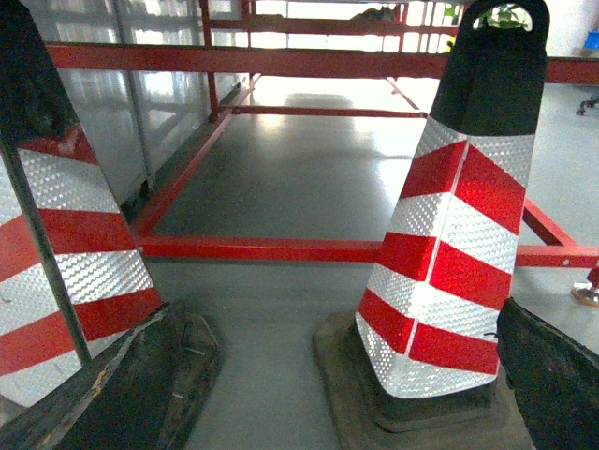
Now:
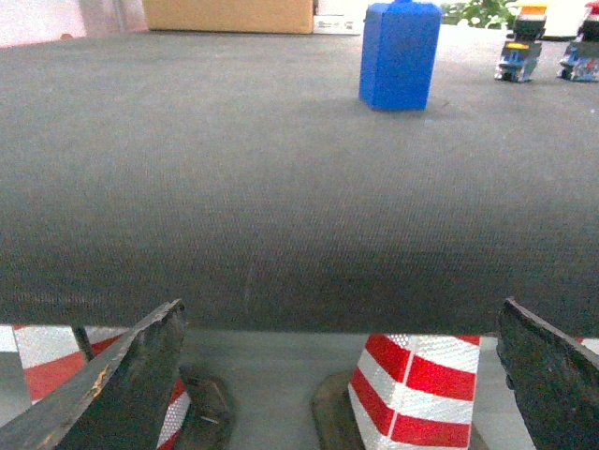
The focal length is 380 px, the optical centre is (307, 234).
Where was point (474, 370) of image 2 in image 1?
[511, 270]
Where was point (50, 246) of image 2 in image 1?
out of view
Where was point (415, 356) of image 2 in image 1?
[441, 243]
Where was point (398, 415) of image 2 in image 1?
[418, 325]
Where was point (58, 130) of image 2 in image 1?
out of view
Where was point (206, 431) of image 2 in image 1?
[192, 362]
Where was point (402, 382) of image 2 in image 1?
[425, 280]
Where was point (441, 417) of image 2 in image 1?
[469, 330]
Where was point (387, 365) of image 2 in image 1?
[404, 266]
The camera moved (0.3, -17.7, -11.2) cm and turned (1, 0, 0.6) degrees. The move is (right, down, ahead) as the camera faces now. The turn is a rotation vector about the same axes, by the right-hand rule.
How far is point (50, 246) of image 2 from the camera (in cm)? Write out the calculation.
In image 1: out of view, so can't triangulate
Estimated depth: about 17.3 cm
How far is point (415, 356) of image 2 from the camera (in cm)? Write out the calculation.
In image 1: (441, 243)
Lens distortion: small
Without the rotation = (441, 243) rotated by (-1, 0, -0.6) degrees = (441, 248)
Disparity in y = 248 - 356 = -108 px
Pixels from centre = 248 - 234 = 14 px
Depth = (focal length * move down - pixels from centre * move ahead) / disparity = (380 * (-17.7) - 14 * (-11.2)) / (-108) = (-6726 - (-156.8)) / (-108) = -6569.2 / (-108) = 60.8 cm
